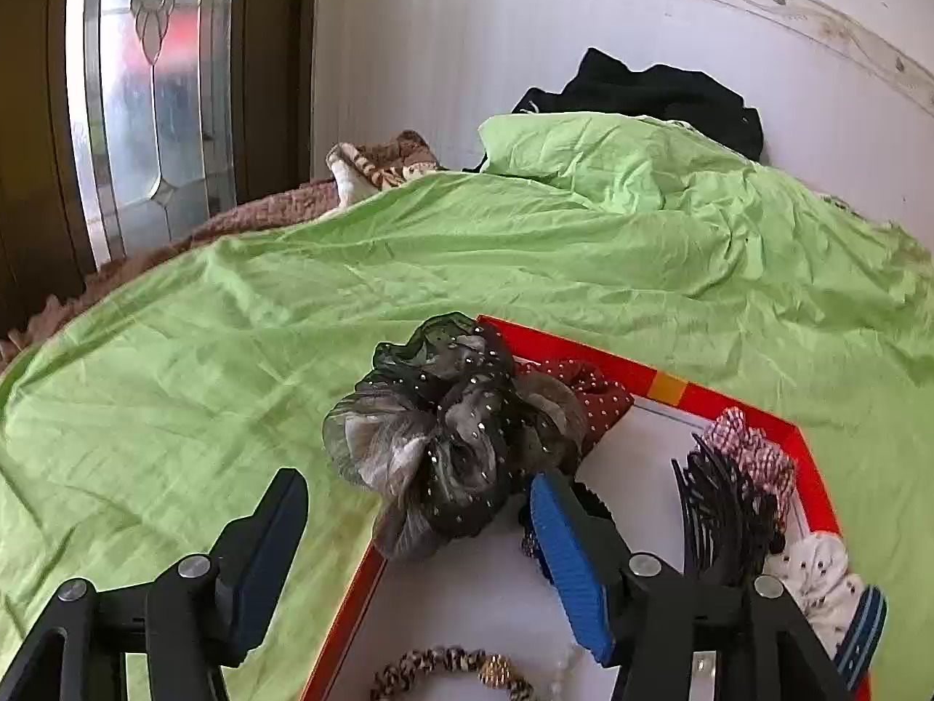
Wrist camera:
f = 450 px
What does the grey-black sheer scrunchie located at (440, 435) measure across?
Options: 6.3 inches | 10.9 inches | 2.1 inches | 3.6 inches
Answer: 3.6 inches
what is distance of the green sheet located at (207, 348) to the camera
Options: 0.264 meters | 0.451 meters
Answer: 0.264 meters
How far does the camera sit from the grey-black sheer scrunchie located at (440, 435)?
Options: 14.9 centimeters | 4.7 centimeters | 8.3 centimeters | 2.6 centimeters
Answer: 14.9 centimeters
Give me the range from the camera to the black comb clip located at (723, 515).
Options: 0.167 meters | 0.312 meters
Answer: 0.167 meters
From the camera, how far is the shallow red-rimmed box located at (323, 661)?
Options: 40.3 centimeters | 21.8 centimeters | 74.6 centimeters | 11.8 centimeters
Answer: 11.8 centimeters
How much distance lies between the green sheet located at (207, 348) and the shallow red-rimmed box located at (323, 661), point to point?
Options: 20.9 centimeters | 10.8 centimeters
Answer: 20.9 centimeters
